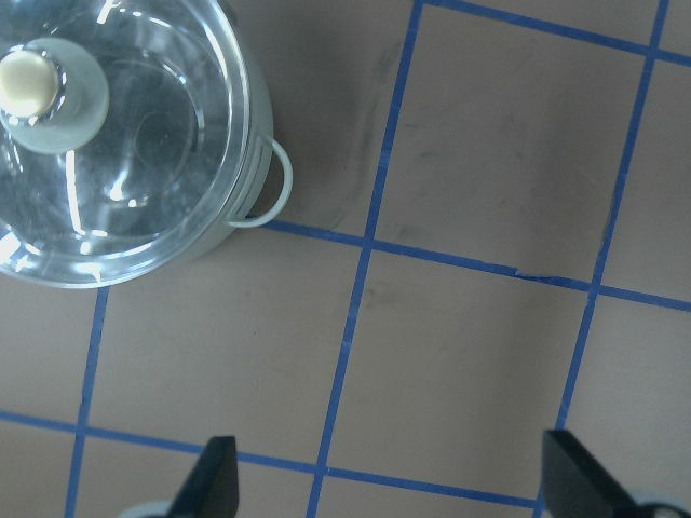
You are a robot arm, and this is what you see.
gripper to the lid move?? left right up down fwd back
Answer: Shift 6.9 in left, 3.3 in up and 8.9 in forward.
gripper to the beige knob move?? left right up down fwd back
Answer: Shift 7.6 in left, 5.7 in up and 5.3 in forward.
